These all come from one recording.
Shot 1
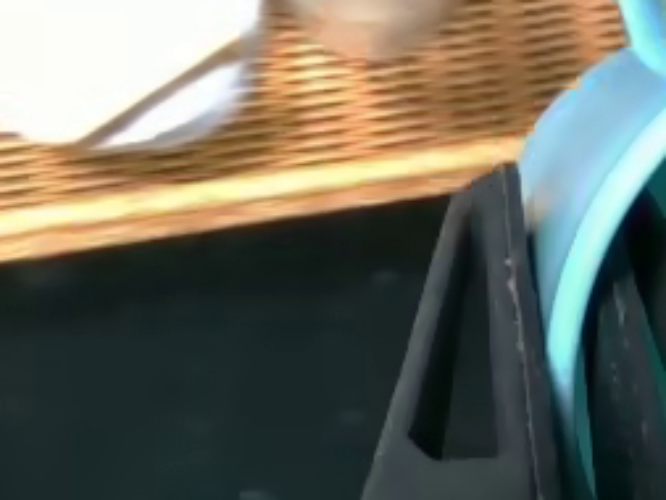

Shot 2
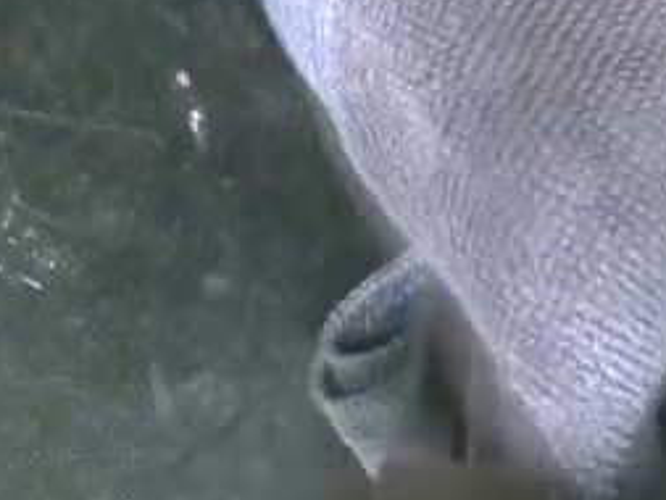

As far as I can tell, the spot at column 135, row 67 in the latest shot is 11.7 centimetres from the camera.
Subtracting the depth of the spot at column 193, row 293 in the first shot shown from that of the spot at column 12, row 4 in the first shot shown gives -5.2 centimetres.
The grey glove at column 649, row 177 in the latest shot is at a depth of 7.5 centimetres.
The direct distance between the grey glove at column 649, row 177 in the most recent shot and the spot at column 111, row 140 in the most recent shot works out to 7.3 centimetres.
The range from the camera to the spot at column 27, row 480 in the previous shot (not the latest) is 32.2 centimetres.
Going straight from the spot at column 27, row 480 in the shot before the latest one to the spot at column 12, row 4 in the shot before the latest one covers 16.3 centimetres.
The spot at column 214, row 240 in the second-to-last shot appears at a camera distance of 32.4 centimetres.
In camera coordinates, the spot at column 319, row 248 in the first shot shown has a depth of 32.1 centimetres.
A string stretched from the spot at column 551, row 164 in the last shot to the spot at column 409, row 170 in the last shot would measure 1.5 centimetres.
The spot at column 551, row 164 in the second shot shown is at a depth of 7.7 centimetres.
